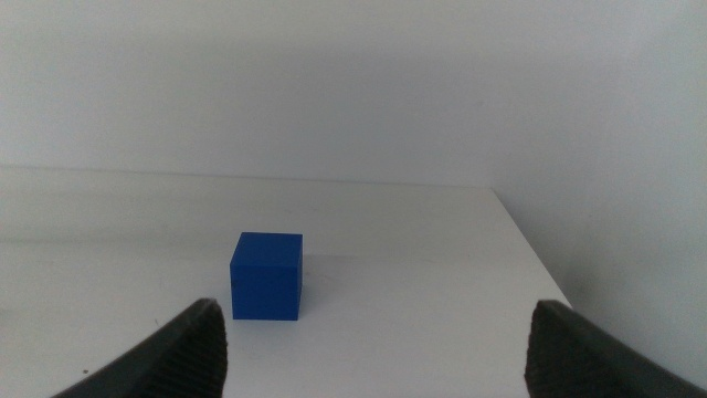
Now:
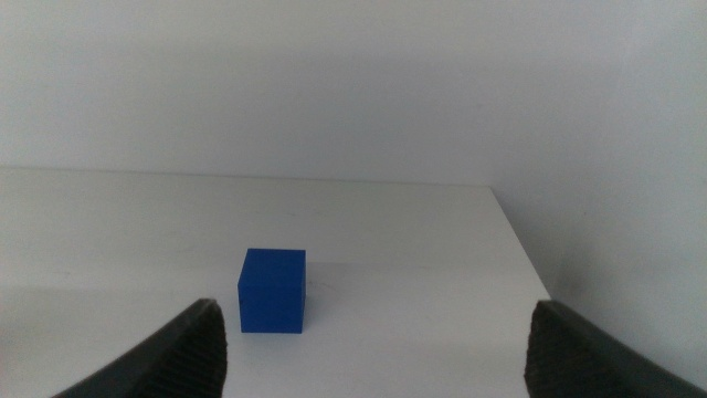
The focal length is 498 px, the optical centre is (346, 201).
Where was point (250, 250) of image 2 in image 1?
[243, 233]
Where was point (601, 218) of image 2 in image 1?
[607, 218]
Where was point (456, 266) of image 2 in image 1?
[459, 260]
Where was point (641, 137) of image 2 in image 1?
[646, 131]
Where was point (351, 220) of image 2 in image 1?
[350, 217]
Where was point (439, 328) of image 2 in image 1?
[442, 317]
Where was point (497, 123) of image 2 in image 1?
[498, 121]
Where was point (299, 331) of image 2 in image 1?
[295, 318]
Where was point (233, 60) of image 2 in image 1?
[231, 56]
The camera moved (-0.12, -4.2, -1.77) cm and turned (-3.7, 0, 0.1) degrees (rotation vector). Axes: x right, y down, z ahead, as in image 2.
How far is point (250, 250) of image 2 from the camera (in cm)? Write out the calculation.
In image 1: (243, 233)
Lens distortion: small
Corrected for the turn = (243, 233) rotated by (3.7, 0, -0.1) degrees = (243, 201)
Parallax in y = 201 − 250 = -49 px
Pixels from centre = 201 − 201 = 0 px
Depth = (focal length × move down − pixels from centre × move ahead) / parallax = (498 × (-4.2) − 0 × (-1.77)) / (-49) = (-2091.6 − 0) / (-49) = -2091.6 / (-49) = 42.7 cm
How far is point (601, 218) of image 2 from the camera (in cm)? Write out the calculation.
In image 1: (607, 218)
Lens distortion: small
Corrected for the turn = (607, 218) rotated by (3.7, 0, -0.1) degrees = (607, 185)
Parallax in y = 185 − 218 = -33 px
Pixels from centre = 185 − 201 = -16 px
Depth = (focal length × move down − pixels from centre × move ahead) / parallax = (498 × (-4.2) − (-16) × (-1.77)) / (-33) = (-2091.6 − 28.32) / (-33) = -2119.92 / (-33) = 64.2 cm
